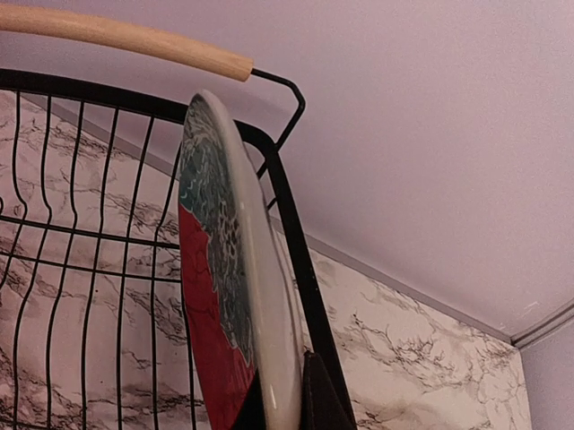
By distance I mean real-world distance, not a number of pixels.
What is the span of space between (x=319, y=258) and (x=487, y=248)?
25.3 centimetres

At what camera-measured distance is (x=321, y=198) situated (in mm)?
384

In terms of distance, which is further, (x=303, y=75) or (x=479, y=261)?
(x=479, y=261)

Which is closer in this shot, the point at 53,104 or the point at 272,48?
the point at 272,48

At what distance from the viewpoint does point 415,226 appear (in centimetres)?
38.2

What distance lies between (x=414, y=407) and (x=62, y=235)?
43.1 cm

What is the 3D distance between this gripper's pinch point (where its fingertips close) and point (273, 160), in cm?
14.6

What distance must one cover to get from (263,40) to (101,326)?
303 millimetres

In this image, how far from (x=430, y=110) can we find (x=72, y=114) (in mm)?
454

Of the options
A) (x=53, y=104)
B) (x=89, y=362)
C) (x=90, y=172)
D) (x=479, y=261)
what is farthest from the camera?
(x=479, y=261)

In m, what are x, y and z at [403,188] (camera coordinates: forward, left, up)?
(0.352, -0.148, 0.029)

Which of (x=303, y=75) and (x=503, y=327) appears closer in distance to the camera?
(x=303, y=75)

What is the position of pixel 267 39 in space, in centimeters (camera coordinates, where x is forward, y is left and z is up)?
(27.5, 1.2, 17.2)

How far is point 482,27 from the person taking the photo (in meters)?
0.22

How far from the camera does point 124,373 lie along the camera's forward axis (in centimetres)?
20.2

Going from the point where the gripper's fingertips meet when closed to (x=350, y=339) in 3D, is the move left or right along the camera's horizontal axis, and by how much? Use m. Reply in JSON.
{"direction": "right", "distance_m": 0.078}

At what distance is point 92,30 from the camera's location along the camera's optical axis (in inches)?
5.51

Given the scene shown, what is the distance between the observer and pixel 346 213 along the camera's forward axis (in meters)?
0.39

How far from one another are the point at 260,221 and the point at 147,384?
0.21m

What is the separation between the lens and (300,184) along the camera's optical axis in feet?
1.24

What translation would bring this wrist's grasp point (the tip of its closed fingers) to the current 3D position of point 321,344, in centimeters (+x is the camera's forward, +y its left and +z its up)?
(4.1, -1.7, -1.0)

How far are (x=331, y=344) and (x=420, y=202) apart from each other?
27.9 cm

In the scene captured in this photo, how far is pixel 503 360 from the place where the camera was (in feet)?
1.41

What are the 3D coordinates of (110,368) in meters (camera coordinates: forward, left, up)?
(0.199, 0.135, -0.124)

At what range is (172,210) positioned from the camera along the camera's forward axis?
0.33m

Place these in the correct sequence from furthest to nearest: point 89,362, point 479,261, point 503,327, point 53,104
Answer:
1. point 503,327
2. point 479,261
3. point 53,104
4. point 89,362

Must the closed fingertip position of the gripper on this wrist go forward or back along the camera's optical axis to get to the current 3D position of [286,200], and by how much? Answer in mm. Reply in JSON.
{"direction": "forward", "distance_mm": 100}
